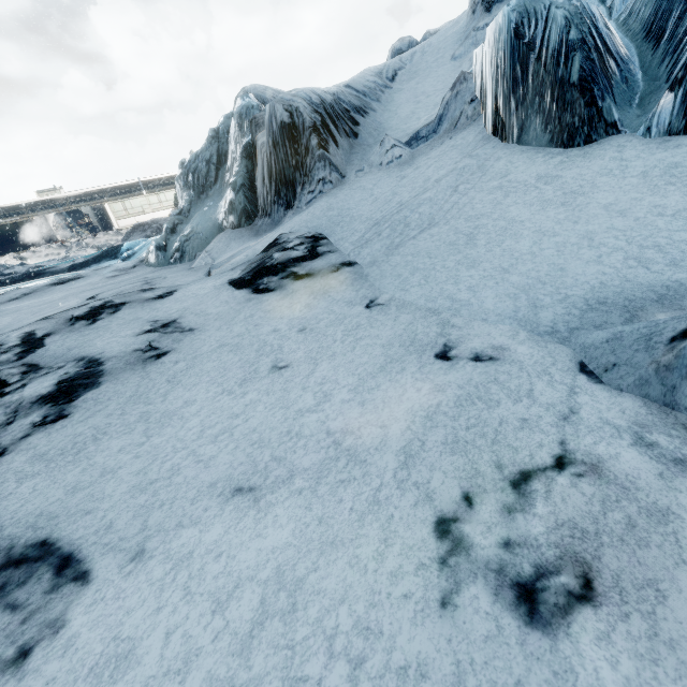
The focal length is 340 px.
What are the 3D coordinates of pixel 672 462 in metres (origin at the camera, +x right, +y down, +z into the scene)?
(1.22, 0.44, 1.28)

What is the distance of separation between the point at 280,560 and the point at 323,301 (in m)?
2.78

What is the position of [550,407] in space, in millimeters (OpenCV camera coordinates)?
(1002, 310, 1665)

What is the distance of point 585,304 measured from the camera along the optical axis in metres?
2.26

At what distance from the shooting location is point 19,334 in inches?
157

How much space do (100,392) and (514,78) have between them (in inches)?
227

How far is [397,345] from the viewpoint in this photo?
2.61 metres

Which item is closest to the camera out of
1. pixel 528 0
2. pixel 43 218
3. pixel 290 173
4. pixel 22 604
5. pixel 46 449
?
pixel 22 604

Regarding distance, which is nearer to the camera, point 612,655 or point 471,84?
point 612,655

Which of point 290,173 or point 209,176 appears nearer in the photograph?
point 290,173

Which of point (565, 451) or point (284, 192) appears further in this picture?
point (284, 192)

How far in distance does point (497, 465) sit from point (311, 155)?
7.85m

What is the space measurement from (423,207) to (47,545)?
4849 mm

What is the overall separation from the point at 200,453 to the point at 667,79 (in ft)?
17.6

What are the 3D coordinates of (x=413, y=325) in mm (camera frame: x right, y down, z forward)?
(572, -144, 2793)

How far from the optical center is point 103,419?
8.19 ft

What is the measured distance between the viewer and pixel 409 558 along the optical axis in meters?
1.21

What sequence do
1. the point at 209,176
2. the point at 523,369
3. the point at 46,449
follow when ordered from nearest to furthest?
the point at 523,369 → the point at 46,449 → the point at 209,176

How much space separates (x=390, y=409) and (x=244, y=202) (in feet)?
30.3

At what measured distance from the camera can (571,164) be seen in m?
3.66

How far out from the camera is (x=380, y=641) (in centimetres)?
102

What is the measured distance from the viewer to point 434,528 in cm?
128

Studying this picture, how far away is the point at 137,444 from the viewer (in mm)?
2188
